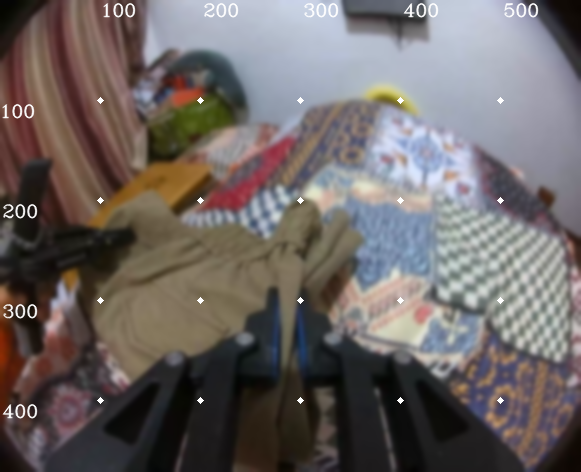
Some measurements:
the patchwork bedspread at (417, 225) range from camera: 21 cm.
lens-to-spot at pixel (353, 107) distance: 41 cm.
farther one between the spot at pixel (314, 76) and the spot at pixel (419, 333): The spot at pixel (314, 76).
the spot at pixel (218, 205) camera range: 38 cm.
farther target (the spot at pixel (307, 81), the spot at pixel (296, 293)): The spot at pixel (307, 81).
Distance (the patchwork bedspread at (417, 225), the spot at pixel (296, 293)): 17 cm.
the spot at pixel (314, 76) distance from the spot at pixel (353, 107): 85 cm.
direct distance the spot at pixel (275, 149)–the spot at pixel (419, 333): 40 cm.
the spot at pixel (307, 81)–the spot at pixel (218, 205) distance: 109 cm.
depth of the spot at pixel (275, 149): 42 cm.
